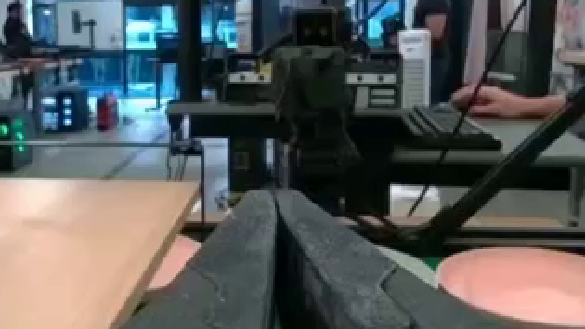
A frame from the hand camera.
Of the spot at pixel column 511, row 302 and the spot at pixel column 45, row 250, which is a longer way from the camera? -> The spot at pixel column 511, row 302.
I'd like the distance from the camera to the spot at pixel column 442, row 289. Give it in cm. -> 62.1 cm.
In this image, is the spot at pixel column 121, row 203 over 28 cm away from the camera? -> Yes.
Camera distance of the spot at pixel column 255, row 276 (cm)? -> 7.4 cm.
What's the as-the-crow-flies distance from the spot at pixel column 255, row 276 to the spot at pixel column 511, row 302 (cm)? -> 60.1 cm.
